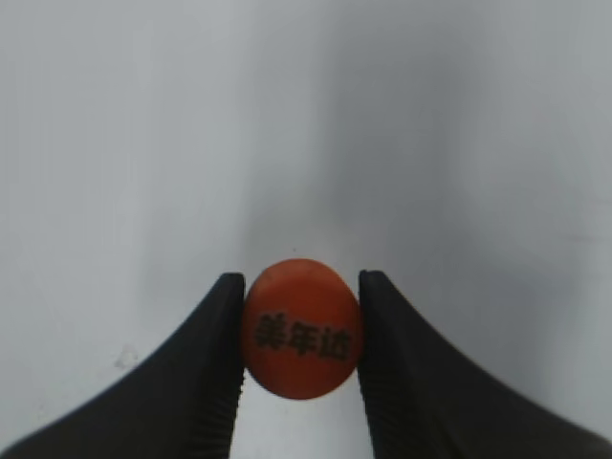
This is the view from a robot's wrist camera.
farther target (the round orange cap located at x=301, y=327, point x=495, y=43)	Point x=495, y=43
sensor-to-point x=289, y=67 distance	5.9 inches
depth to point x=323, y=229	5.9 inches
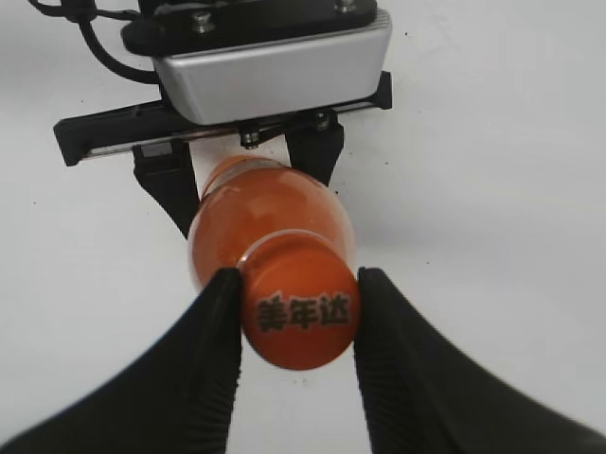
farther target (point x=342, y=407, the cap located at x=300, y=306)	Point x=342, y=407
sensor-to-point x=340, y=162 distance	13.9 inches
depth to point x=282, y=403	14.5 inches
